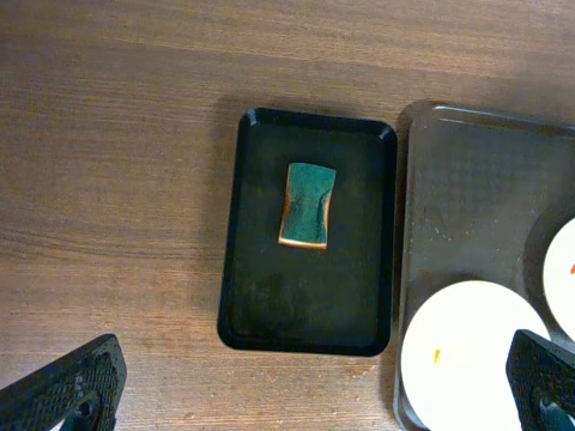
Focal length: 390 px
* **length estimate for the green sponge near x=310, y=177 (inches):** 3.9
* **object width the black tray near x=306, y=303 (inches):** 7.8
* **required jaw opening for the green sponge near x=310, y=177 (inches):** 2.0
